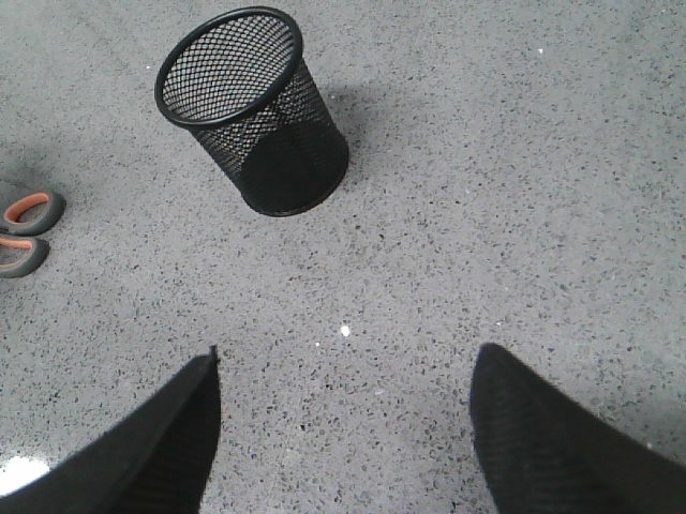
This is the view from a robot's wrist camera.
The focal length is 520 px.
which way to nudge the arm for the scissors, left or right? left
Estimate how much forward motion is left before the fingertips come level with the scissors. 30 cm
